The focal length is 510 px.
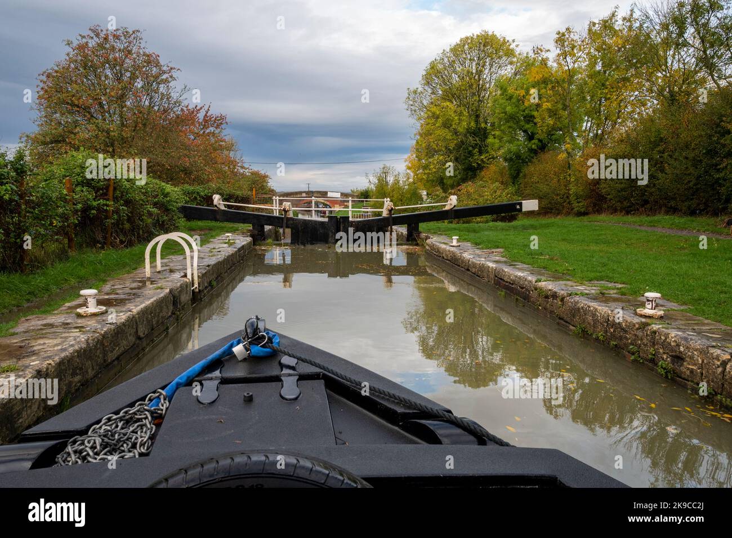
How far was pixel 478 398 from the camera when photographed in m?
3.79

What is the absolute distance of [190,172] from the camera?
1848 centimetres

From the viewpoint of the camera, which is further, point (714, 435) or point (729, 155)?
point (729, 155)

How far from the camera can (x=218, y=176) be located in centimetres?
2231

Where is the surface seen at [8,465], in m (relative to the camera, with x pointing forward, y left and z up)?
(1.63, 1.14, -0.62)

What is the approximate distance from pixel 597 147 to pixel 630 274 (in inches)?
586

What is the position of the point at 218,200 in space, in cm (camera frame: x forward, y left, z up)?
(1394, 403, 186)

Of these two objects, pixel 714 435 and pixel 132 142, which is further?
pixel 132 142

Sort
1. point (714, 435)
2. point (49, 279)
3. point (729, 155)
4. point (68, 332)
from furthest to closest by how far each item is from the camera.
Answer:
point (729, 155)
point (49, 279)
point (68, 332)
point (714, 435)

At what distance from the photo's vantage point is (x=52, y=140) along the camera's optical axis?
15883 millimetres

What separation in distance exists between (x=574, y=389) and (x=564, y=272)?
365 cm

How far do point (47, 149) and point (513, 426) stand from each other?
1720cm

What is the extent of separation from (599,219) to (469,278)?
9.90 metres

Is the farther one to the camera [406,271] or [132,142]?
[132,142]

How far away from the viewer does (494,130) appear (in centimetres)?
2892

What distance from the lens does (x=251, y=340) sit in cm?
259

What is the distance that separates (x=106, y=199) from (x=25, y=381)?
679 centimetres

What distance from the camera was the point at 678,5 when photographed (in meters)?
16.6

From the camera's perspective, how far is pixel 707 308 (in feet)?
15.9

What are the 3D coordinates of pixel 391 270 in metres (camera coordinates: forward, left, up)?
(10.75, -0.54, -0.02)

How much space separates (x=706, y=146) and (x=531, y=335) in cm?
1168

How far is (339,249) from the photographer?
49.4 feet

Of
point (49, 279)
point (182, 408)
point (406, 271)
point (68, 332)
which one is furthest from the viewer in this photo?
point (406, 271)
